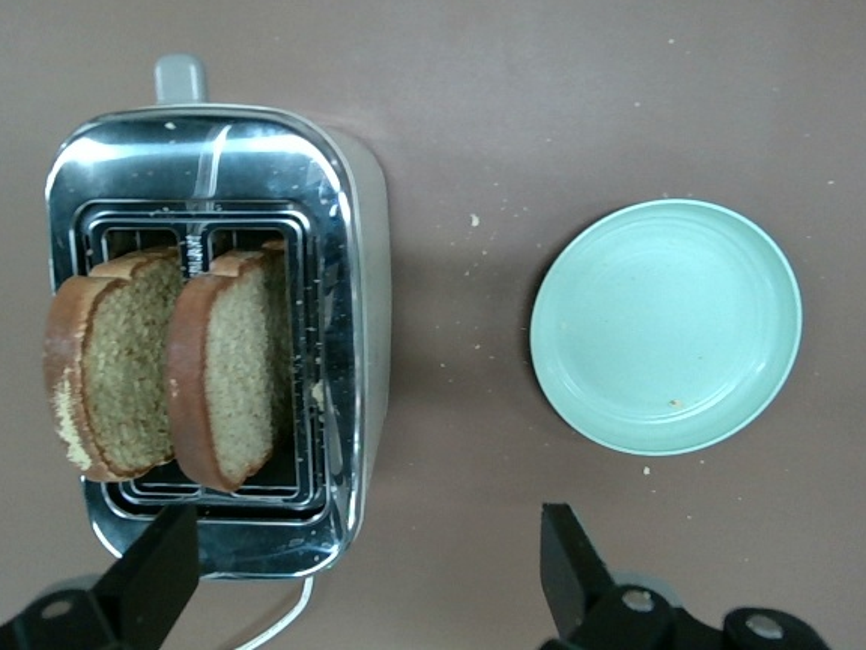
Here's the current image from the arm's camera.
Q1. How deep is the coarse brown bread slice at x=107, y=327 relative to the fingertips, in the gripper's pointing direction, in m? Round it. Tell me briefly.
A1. 0.09 meters in the pointing direction.

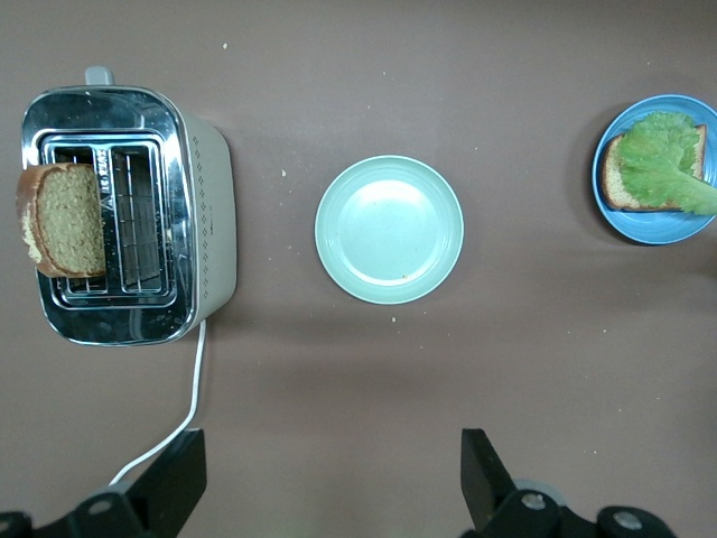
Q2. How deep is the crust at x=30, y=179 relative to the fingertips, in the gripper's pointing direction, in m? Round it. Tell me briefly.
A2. 0.21 meters in the pointing direction.

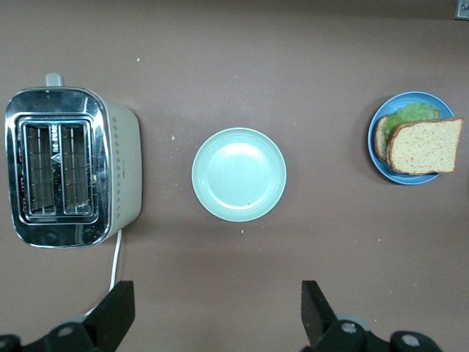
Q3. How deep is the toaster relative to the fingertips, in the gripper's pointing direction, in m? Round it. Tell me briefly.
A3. 0.29 meters in the pointing direction.

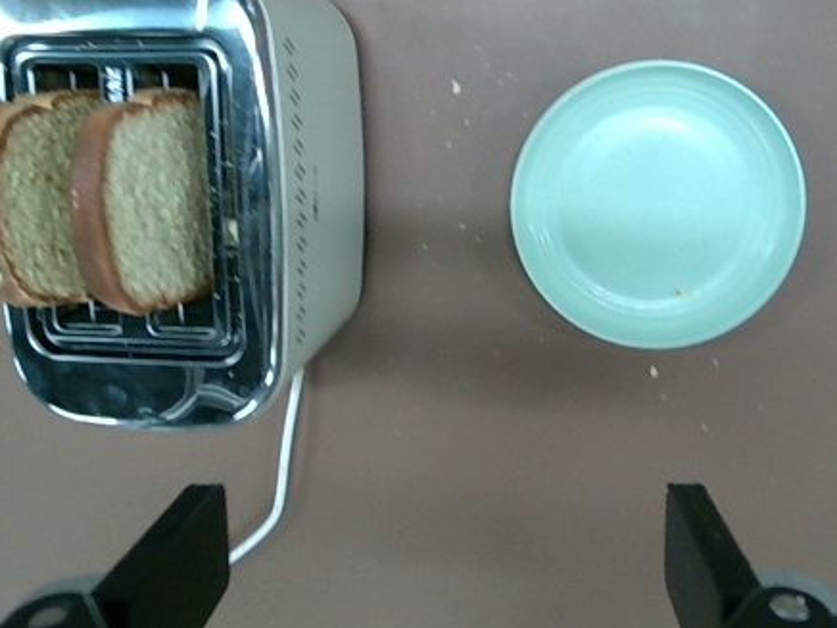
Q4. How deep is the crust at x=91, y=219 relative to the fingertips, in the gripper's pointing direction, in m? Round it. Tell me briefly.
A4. 0.17 meters in the pointing direction.

